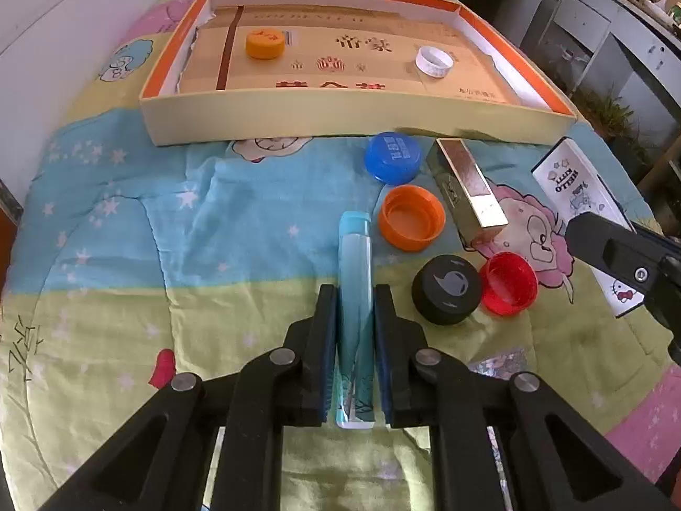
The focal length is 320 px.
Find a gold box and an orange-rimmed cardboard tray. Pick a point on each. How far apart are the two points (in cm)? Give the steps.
Gold box: pixel (471, 188), depth ≈ 15.5 cm
Orange-rimmed cardboard tray: pixel (308, 118), depth ≈ 16.5 cm
Gap across the image ≈ 9.1 cm
Depth gap = 16.5 − 15.5 = 1.0 cm
Distance = √(gap across the image² + depth gap²) = √(9.1² + 1.0²) = 9.2 cm
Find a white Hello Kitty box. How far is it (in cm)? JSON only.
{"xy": [575, 186], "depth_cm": 11.1}
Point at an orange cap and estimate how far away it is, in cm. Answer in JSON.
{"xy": [265, 44], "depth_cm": 20.2}
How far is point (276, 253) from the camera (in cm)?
13.3
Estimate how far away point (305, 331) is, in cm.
9.3
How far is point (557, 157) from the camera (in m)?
0.12
